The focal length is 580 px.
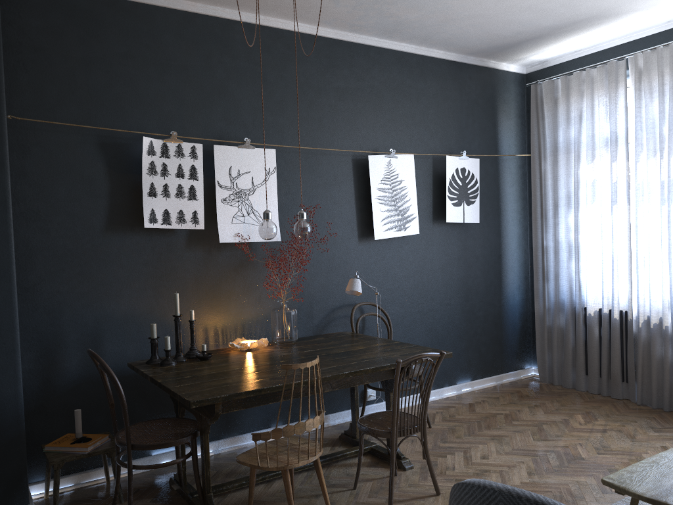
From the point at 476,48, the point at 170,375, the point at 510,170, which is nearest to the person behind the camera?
the point at 170,375

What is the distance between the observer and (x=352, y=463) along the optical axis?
3.67 meters

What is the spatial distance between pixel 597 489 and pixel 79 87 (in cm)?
375

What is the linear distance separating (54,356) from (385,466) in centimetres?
209

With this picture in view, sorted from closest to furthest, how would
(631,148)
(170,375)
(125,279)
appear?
(170,375)
(125,279)
(631,148)

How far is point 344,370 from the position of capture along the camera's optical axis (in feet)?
10.1

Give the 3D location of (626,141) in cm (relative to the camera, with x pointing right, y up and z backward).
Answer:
(231, 96, -465)

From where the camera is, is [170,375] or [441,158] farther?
[441,158]

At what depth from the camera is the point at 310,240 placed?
4.36 metres

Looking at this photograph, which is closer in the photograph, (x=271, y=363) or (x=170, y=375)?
(x=170, y=375)

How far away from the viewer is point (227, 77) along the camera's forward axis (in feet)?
13.1

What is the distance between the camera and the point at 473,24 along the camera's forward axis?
14.4ft

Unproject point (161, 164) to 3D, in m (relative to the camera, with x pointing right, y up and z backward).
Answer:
(-1.10, 0.61, -3.65)

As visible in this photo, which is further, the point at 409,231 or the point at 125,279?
the point at 409,231

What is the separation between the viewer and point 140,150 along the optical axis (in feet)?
12.0

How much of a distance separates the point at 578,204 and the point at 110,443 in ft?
13.5

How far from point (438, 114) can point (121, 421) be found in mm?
3475

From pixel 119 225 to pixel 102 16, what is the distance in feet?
4.16

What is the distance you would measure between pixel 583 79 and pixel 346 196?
2334 millimetres

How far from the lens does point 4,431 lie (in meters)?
3.02

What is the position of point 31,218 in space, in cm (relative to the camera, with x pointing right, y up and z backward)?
(-175, 25, -334)

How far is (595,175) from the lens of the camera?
494 cm

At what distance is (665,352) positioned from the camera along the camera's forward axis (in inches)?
175
